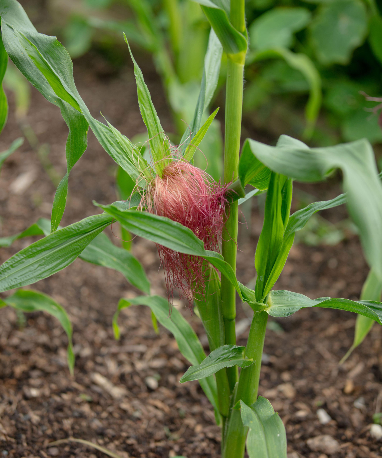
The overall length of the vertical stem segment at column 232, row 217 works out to 30 centimeters.
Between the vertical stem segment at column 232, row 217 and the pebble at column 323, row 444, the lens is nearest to the vertical stem segment.
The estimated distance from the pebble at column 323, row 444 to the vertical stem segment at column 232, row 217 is 33 centimeters.
